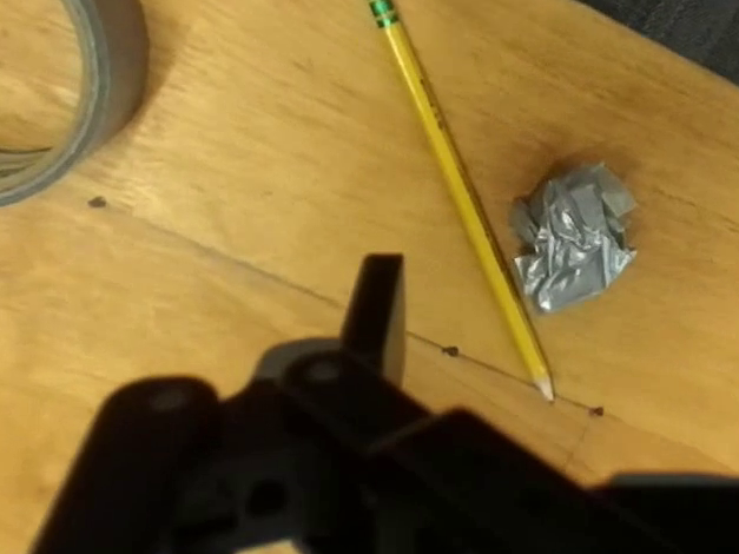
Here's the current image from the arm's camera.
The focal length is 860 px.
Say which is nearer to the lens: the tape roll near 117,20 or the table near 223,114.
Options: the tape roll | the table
the tape roll
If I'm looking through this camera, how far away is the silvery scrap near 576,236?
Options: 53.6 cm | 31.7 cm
31.7 cm
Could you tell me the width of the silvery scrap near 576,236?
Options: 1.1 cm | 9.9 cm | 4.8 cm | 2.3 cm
4.8 cm
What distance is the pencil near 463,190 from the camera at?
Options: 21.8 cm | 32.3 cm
32.3 cm
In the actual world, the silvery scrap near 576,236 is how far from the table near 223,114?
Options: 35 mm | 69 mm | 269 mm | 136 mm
136 mm
